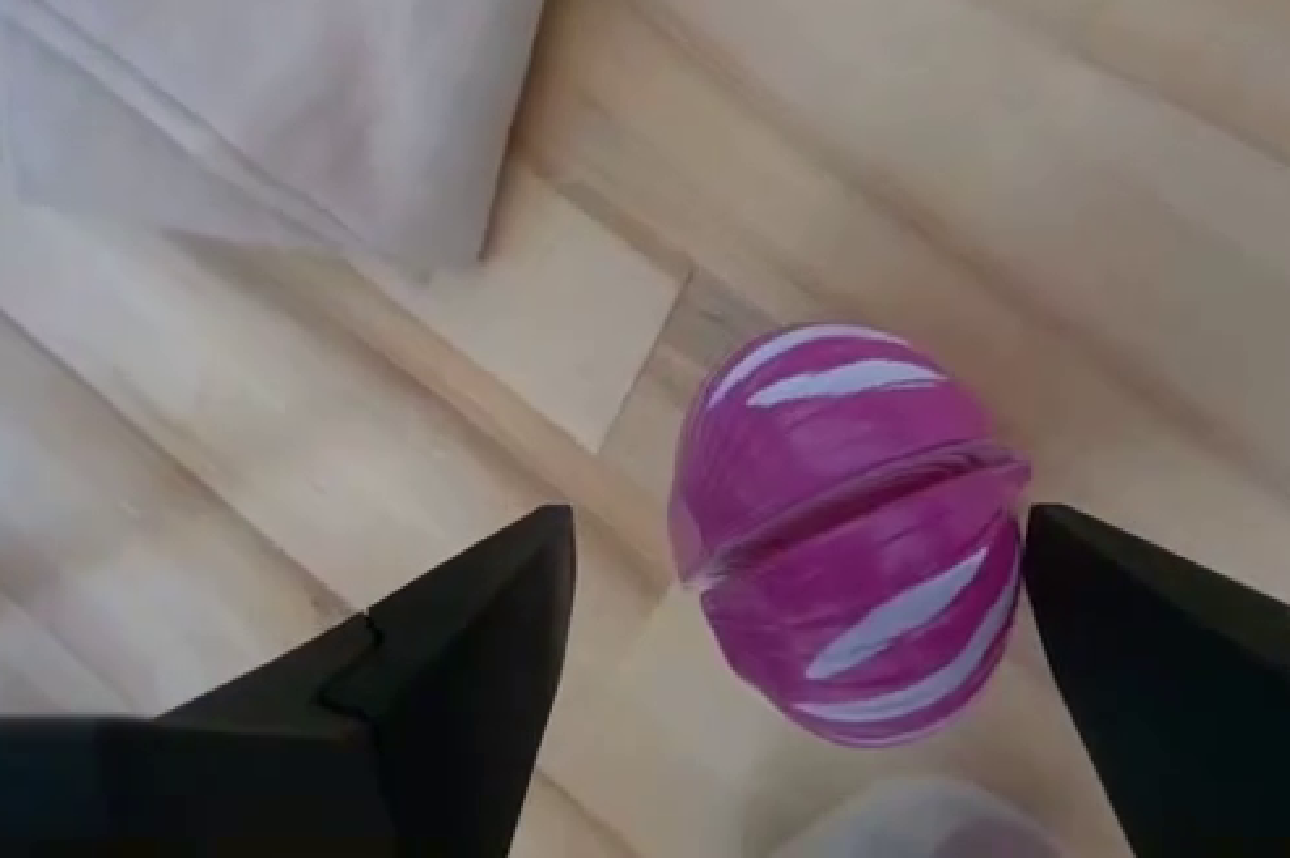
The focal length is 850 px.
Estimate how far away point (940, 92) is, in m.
0.115
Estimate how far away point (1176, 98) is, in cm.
10.3
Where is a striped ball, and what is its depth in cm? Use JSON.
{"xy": [849, 487], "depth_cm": 8.9}
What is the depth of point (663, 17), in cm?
12.7
